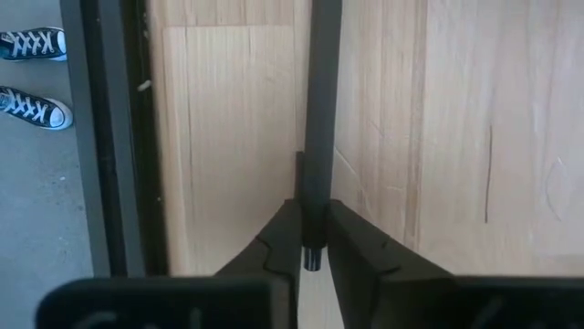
Please report the distance between the lens and the spot at [372, 34]. Answer in metres. Roughly is fine. Tell me briefly.
Answer:
The spot at [372, 34] appears at a camera distance of 0.09 meters.
Please compute the straight-line distance between the spot at [549, 173] and the spot at [304, 299]. Answer in metres. Roughly is fine. Tell me briefly.
Answer:
distance from the spot at [549, 173] to the spot at [304, 299] is roughly 0.09 meters
How much is the distance from the spot at [345, 125] to the spot at [555, 190]? Answer in metres. Roughly is fine. Tell me briefly.
Answer:
The estimated distance from the spot at [555, 190] to the spot at [345, 125] is 0.07 meters.
